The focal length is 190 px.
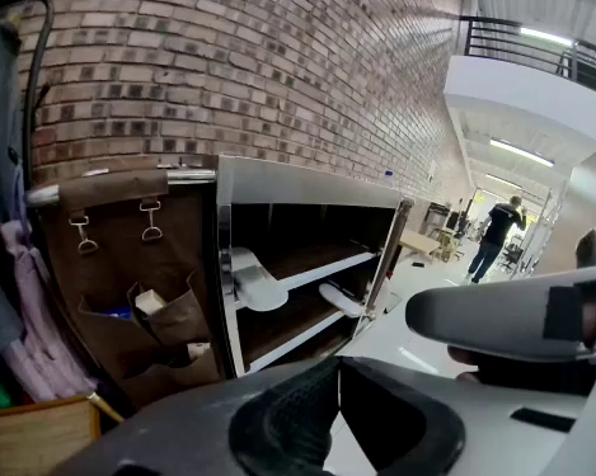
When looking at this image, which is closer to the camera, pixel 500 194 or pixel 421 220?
pixel 421 220

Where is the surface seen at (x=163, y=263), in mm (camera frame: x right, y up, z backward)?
(-242, -38, -319)

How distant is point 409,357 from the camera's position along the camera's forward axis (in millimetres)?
1277

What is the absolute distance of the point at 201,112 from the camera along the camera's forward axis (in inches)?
26.24

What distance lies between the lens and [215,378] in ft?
1.475

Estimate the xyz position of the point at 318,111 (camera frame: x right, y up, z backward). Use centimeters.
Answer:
(8.6, 69.3, -97.2)

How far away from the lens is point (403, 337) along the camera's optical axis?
4.851 ft

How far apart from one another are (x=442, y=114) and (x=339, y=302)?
297.7cm

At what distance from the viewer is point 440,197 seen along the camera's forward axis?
11.016 feet

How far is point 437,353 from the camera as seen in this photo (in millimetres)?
1320

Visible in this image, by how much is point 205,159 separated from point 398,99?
157.2 cm

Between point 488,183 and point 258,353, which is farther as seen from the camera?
point 488,183

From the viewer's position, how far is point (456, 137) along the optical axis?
2.824 metres

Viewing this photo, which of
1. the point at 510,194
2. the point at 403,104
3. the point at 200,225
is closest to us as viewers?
the point at 200,225

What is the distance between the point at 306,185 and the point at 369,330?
1547 millimetres

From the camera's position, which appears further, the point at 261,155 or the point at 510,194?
the point at 510,194

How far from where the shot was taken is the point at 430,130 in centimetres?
193.4

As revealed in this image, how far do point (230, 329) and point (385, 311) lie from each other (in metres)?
1.777

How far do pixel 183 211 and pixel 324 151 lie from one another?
984 mm

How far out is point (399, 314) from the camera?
1.759m

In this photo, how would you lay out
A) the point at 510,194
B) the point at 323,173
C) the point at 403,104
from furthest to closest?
the point at 510,194 → the point at 403,104 → the point at 323,173

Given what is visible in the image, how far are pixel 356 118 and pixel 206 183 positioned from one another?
121.0 cm

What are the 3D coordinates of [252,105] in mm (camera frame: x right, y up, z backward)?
(-210, 566, -773)
